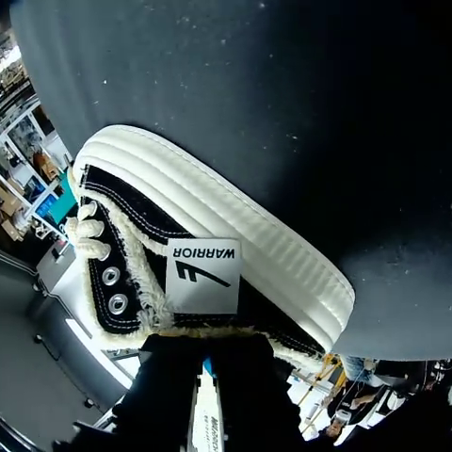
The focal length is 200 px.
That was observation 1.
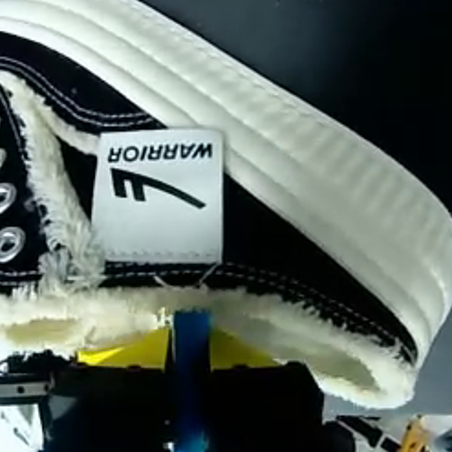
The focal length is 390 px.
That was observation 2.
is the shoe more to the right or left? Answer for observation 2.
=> right
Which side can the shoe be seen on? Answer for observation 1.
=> left
